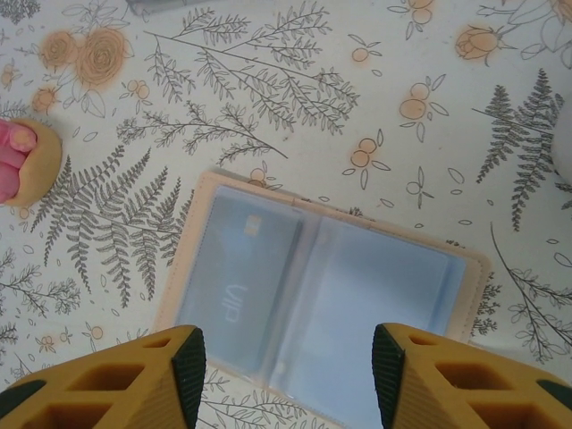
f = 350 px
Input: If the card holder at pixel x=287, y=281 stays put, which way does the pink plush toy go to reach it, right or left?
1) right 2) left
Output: 1
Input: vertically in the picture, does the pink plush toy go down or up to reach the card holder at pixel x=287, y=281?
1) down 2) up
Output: 1
